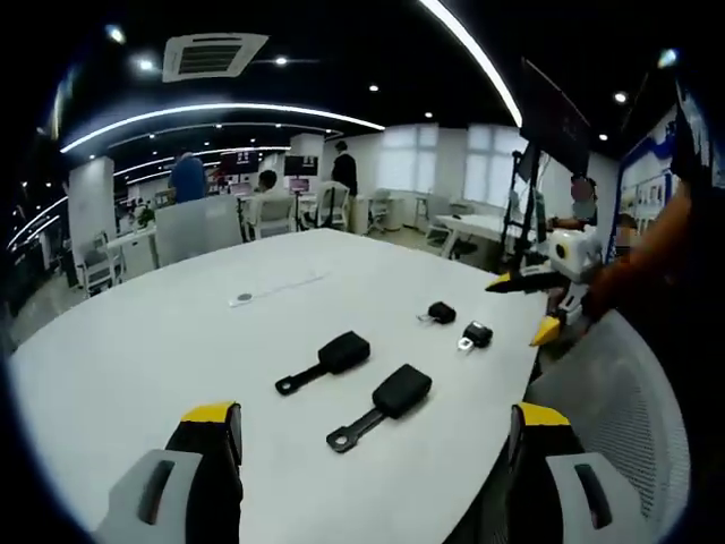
[request] Depth reading at the spot at <504, 297> (centimetres)? Round it. Don't use digits.
[reply] Fifty-nine centimetres
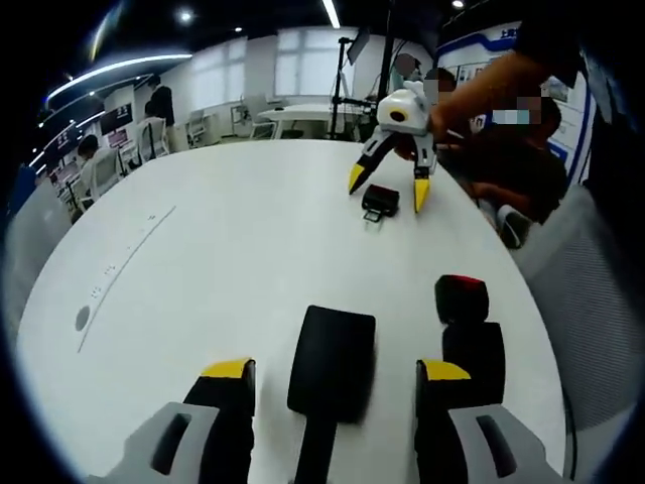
[request] Depth reading at the spot at <211, 306> (centimetres)? Round it. Don't use digits.
[reply] Seventeen centimetres
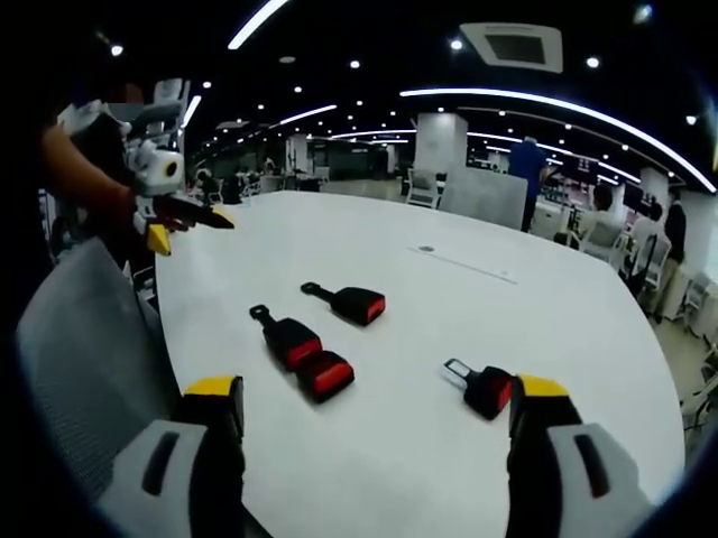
[request] Depth reading at the spot at <227, 146> (centimetres)? Round it. Don't use digits.
[reply] Four hundred eighty-two centimetres
